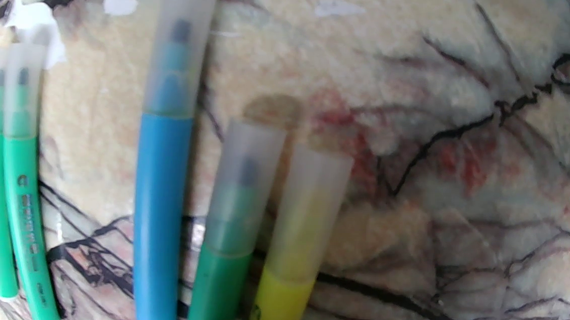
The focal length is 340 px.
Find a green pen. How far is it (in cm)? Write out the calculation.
Location: (216, 286)
Edges: (205, 223), (257, 235)
Size in pixels = √((257 − 205)² + (235 − 223)²) = 53 px
Real size ≈ 1.5 cm
Depth = focal length × real size / size in pixels = 340 × 1.5 / 53 = 9.6 cm
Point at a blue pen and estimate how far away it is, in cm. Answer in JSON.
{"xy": [161, 210], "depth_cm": 8.9}
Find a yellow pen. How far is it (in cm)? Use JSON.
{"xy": [274, 311], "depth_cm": 8.7}
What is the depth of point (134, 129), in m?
0.098
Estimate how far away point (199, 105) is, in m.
0.094
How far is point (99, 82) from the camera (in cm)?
9.8
